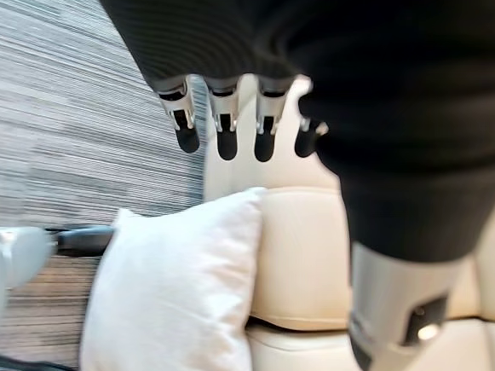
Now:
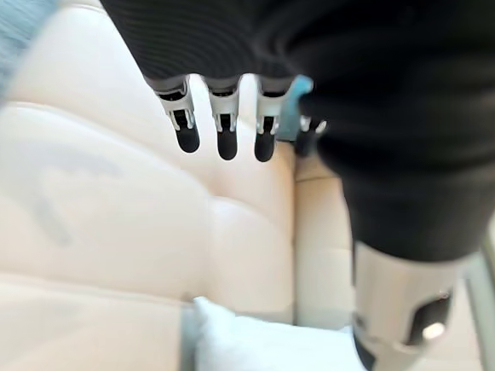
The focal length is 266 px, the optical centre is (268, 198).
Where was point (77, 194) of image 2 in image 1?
hidden
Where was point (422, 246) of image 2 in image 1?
on the gripper
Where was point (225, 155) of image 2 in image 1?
on the gripper
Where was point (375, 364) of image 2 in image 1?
on the gripper
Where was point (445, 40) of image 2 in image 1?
on the gripper
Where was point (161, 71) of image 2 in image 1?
on the gripper
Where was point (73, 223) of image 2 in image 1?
hidden
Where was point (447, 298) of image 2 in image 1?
on the gripper
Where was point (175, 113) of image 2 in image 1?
on the gripper
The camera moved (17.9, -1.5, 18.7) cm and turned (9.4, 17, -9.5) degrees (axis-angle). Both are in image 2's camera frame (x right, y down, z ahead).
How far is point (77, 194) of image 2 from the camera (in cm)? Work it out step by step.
Match in image 1: hidden, so can't triangulate
Depth by eye ≈ 26.5 cm
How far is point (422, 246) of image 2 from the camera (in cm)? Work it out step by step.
Match in image 1: it moves with the camera, so can't triangulate
Depth by eye ≈ 5.7 cm
